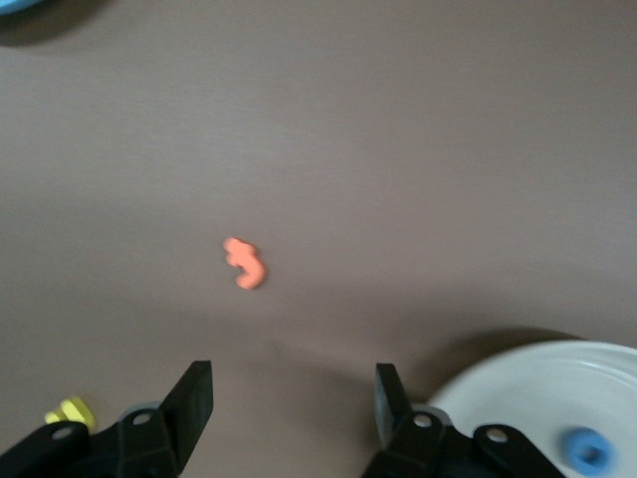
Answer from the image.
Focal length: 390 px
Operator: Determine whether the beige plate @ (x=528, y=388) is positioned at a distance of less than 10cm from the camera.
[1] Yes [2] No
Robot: 2
